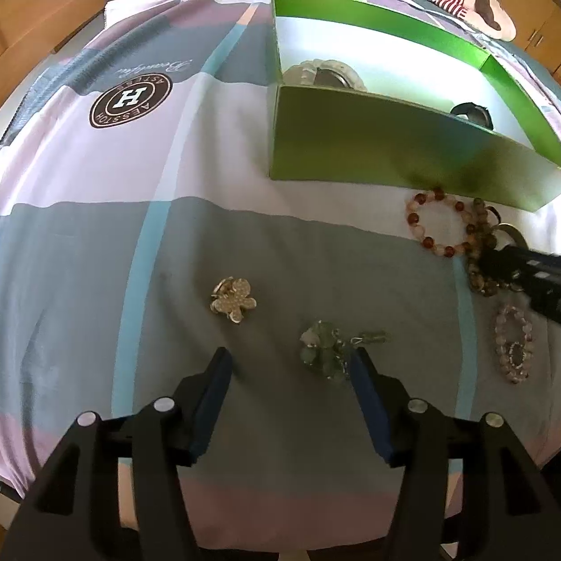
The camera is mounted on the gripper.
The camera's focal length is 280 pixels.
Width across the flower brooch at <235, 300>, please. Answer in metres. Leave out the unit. 0.023
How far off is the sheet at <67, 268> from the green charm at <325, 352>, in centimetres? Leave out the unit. 16.6
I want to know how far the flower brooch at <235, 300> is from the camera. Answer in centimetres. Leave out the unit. 13.4
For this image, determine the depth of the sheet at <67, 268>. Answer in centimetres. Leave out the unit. 13.2
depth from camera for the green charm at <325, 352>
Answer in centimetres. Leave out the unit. 13.9
